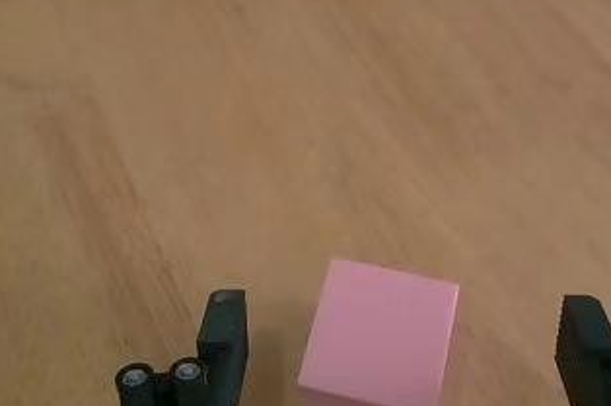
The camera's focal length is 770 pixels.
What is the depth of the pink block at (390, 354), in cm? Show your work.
Actual span ≈ 3.0 cm
Opposite edges: (309, 336), (445, 366)
Span in pixels = sqrt((445 - 309)^2 + (366 - 336)^2) = 139 px
Distance from the camera = focal length * actual span / span in pixels = 770 * 3.0 / 139 = 16.6 cm
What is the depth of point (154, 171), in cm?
22.7
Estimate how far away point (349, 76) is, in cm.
24.7
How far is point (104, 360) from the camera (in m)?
0.194
